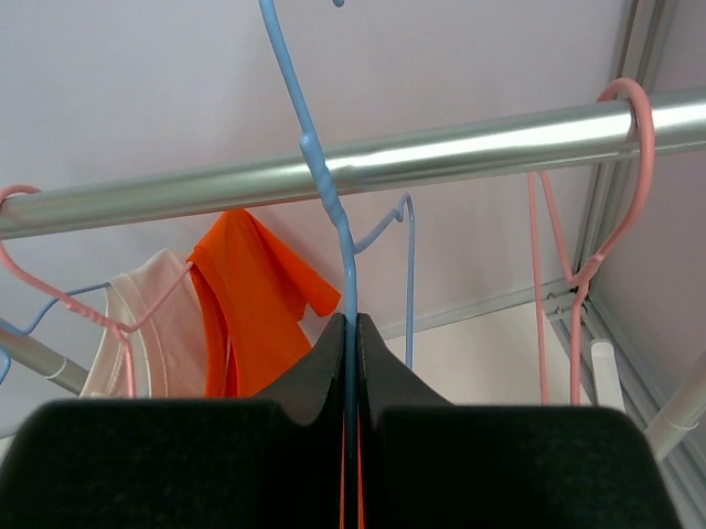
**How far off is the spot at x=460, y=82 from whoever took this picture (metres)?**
Depth: 0.438m.

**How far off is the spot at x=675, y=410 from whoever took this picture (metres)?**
Depth: 0.320m.

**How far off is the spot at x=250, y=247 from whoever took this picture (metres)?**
Depth: 0.459m.

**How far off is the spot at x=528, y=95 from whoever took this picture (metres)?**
Depth: 0.462m.

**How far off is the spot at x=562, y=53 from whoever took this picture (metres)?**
Depth: 0.433m.

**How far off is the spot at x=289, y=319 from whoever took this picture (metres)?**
Depth: 0.505m.

